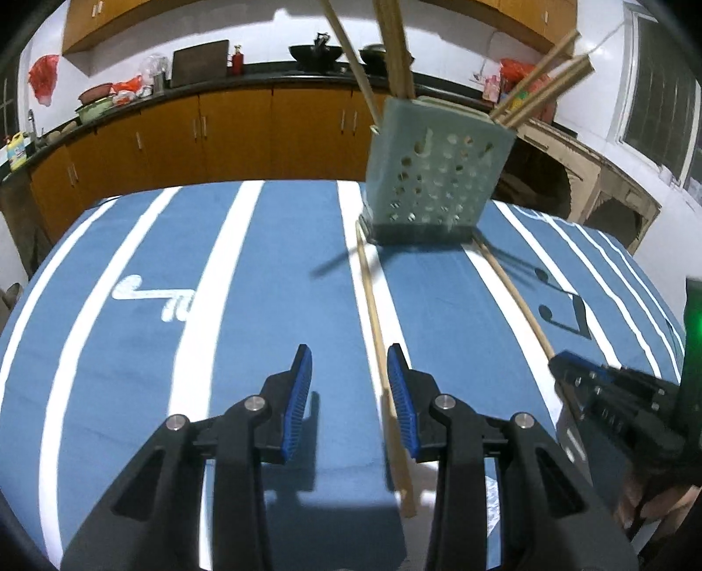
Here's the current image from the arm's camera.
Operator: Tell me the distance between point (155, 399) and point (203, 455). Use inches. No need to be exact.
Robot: 4 in
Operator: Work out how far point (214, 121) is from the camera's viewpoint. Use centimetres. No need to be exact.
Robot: 104 cm
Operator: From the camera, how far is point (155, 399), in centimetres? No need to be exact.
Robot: 13 cm
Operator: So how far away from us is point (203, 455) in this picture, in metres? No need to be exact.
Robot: 0.06 m
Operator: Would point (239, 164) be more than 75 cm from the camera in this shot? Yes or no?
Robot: yes
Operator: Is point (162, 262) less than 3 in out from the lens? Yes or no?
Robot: no
